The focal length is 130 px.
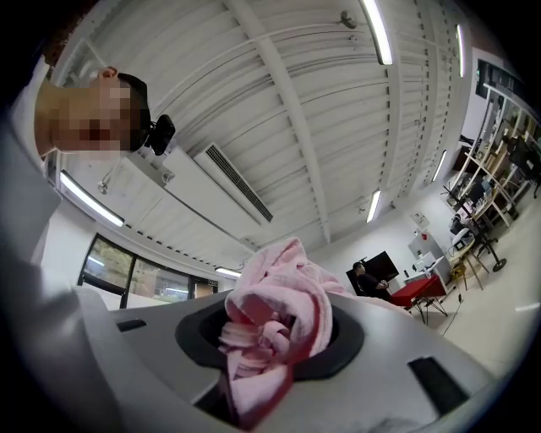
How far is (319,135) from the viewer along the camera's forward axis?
152.3cm

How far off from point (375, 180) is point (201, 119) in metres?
3.508

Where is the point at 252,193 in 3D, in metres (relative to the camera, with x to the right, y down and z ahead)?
(-0.269, -0.336, 1.661)

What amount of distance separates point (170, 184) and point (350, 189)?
3.139 metres

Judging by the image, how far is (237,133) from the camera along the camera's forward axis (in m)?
1.297

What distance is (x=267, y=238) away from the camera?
3093 millimetres

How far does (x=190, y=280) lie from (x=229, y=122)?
400.2 centimetres

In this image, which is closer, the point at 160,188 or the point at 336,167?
the point at 160,188

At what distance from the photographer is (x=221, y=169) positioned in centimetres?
125.3

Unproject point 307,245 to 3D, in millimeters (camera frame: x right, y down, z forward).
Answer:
(1110, 869, 3977)

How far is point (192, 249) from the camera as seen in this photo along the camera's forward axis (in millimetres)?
2676

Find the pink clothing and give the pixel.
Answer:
(272, 326)

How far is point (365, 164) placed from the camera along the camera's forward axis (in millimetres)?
2068

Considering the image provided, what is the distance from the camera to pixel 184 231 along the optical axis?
7.250 feet

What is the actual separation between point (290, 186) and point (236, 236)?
1270mm

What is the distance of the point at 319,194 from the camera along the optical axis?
213.9 cm

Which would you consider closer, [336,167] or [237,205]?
[237,205]

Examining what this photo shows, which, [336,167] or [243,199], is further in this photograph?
[336,167]
